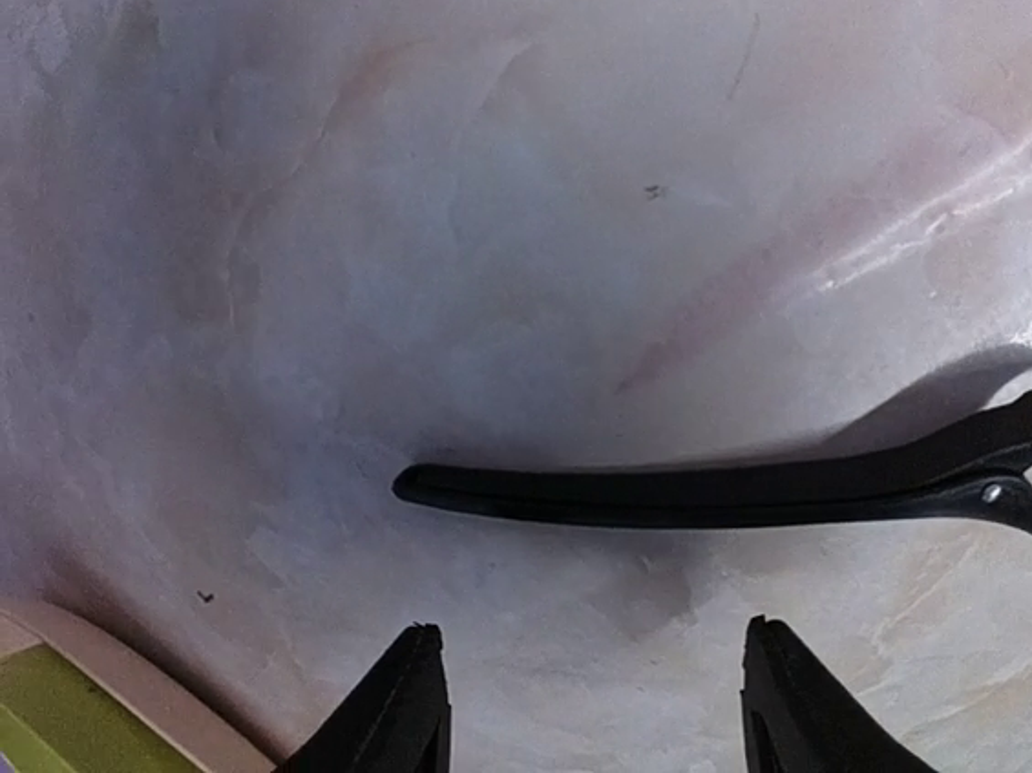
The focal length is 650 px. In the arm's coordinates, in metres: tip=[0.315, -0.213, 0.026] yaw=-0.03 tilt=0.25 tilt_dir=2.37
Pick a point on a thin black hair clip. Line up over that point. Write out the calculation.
Thin black hair clip: at (731, 485)
Spot straight below the gripper: (612, 583)
Offset right in the image: about 0.020 m
Offset up in the image: about 0.024 m
Image right, in the arm's axes = (cos(yaw), sin(yaw)) = (cos(-0.03), sin(-0.03)) = (1.000, -0.030)
Image up, in the arm's axes = (-sin(yaw), cos(yaw)) = (0.030, 1.000)
Move = offset right * image right + offset up * image up = 0.020 * (1.000, -0.030) + 0.024 * (0.030, 1.000) = (0.021, 0.023) m
Target = tip + move = (0.315, -0.213) + (0.021, 0.023) = (0.336, -0.190) m
Distance to move = sqrt(0.021^2 + 0.023^2) = 0.031 m
Lined up before moving (within 0.02 m)? 0.031 >= 0.02, so no
